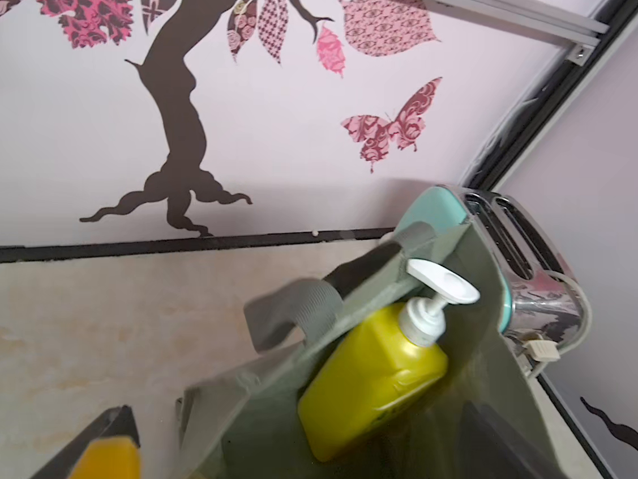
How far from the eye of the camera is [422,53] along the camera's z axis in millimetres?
557

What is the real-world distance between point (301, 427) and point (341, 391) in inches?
4.13

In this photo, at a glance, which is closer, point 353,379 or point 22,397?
point 353,379

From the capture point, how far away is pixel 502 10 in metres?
0.500

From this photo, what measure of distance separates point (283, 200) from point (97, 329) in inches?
13.40

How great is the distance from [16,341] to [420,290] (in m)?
0.445

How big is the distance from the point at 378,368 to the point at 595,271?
0.541m

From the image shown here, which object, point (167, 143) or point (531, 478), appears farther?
point (167, 143)

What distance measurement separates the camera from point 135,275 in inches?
20.50

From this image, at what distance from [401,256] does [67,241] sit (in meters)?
0.487

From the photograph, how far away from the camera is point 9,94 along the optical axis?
14.66 inches

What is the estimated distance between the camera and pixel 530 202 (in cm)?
76.5

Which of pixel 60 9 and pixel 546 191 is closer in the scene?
pixel 60 9

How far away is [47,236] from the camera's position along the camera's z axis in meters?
0.512

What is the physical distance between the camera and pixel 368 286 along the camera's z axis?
296 mm

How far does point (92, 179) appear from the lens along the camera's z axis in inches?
19.03

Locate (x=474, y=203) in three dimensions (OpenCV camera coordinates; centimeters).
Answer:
(24.2, -5.6, 61.4)

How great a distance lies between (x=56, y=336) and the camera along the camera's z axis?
43.6 centimetres

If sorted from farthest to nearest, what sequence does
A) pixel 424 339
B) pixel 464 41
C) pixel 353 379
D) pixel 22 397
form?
pixel 464 41 → pixel 22 397 → pixel 353 379 → pixel 424 339

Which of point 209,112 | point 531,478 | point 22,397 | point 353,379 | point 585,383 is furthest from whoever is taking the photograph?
point 585,383

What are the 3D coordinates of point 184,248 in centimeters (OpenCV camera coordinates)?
(-21.7, 1.2, 59.8)

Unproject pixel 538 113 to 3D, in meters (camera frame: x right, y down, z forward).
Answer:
(0.398, -0.218, 0.709)

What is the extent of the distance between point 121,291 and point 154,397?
5.65 inches
